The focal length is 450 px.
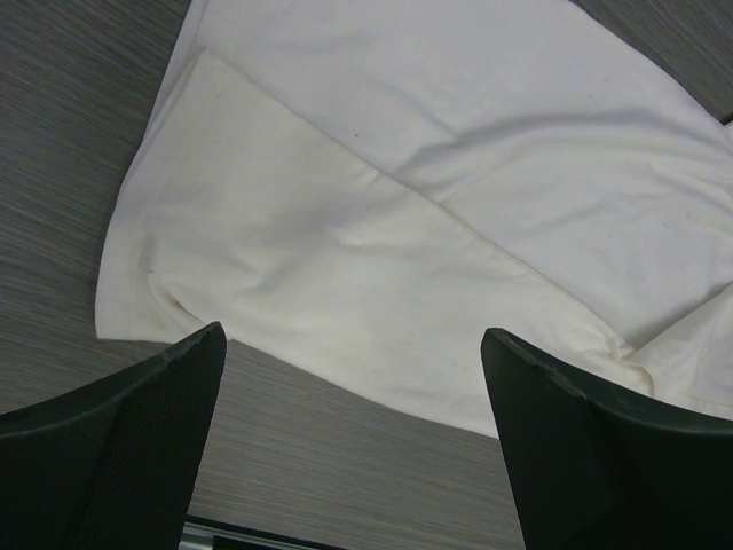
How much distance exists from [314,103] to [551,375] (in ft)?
0.77

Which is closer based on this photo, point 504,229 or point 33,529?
point 33,529

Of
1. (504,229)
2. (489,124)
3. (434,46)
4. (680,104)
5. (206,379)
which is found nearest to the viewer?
(206,379)

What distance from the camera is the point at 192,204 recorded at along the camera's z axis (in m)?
0.27

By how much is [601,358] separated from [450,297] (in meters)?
0.17

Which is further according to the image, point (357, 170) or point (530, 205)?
point (530, 205)

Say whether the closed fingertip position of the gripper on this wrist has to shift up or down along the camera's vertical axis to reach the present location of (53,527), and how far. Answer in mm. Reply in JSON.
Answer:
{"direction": "down", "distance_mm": 19}

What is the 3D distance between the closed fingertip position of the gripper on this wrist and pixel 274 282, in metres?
0.16

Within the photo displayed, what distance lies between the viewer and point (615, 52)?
0.34 meters

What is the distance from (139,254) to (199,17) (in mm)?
141

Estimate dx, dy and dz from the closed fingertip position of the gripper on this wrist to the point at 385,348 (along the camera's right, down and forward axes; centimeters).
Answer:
(1.6, 3.4, 18.1)

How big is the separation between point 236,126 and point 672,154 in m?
0.35

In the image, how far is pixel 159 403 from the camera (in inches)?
3.84

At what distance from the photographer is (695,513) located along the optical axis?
0.06 m

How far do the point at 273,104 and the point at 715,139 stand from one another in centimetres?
37.3

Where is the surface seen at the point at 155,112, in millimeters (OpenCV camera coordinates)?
(-121, -94, 255)

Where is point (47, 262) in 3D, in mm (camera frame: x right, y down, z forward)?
(-183, -8, 255)

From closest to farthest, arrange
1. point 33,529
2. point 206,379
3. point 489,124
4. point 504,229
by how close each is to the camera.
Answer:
point 33,529
point 206,379
point 489,124
point 504,229

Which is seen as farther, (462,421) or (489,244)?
(462,421)

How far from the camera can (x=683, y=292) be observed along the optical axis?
0.41 m

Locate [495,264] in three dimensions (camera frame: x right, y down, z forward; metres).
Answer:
(0.097, -0.010, 0.342)

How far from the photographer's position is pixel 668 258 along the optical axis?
1.294ft

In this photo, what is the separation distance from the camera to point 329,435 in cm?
33.3

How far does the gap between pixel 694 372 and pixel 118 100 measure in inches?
20.94

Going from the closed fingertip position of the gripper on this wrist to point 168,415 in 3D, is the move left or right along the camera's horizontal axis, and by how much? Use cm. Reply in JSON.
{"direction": "left", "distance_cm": 4.2}

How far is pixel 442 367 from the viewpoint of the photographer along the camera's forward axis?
34.8 centimetres

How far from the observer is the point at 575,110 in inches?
13.21
